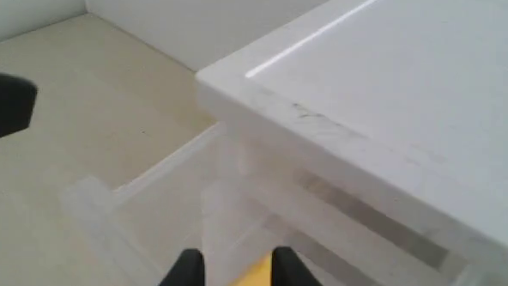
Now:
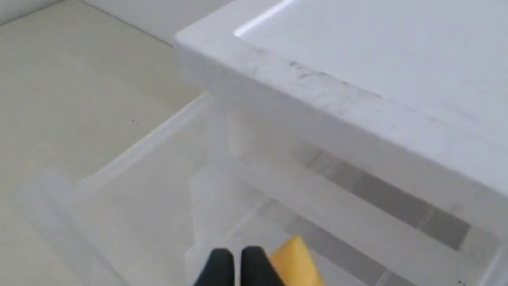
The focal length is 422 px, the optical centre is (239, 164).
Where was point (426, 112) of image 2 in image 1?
[405, 150]
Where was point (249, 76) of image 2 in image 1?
[258, 114]
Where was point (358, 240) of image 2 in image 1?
[349, 255]
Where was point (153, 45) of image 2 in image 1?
[165, 62]
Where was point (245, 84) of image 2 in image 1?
[255, 120]
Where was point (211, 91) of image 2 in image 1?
[225, 123]
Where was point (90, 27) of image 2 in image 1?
[106, 43]
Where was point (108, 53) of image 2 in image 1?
[122, 68]
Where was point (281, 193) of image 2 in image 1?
[282, 211]
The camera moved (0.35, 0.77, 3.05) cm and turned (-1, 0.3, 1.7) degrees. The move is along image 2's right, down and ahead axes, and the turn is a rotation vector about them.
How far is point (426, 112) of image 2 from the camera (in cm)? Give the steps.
Same point in image 1: (405, 150)
Lens distortion: small
Without the rotation = (405, 150) rotated by (1, -0.3, -1.7) degrees = (402, 138)
Shift in y = 138 - 112 = 26 px
Pixels from centre = 138 - 164 = -26 px
Depth = (focal length * move down - pixels from centre * move ahead) / shift = (422 * 0.77 - (-26) * 3.05) / 26 = (324.94 - (-79.3)) / 26 = 404.24 / 26 = 15.5 cm
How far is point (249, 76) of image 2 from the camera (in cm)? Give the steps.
Same point in image 1: (258, 114)
Lens distortion: small
Without the rotation = (258, 114) rotated by (1, -0.3, -1.7) degrees = (254, 106)
Shift in y = 106 - 76 = 30 px
Pixels from centre = 106 - 164 = -58 px
Depth = (focal length * move down - pixels from centre * move ahead) / shift = (422 * 0.77 - (-58) * 3.05) / 30 = (324.94 - (-176.9)) / 30 = 501.84 / 30 = 16.7 cm
